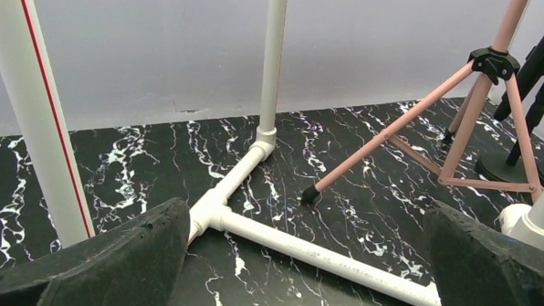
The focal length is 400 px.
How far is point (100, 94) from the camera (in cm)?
68.9
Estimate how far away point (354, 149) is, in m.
0.75
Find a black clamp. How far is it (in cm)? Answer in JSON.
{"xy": [494, 63], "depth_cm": 49.5}
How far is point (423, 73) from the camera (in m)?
0.95
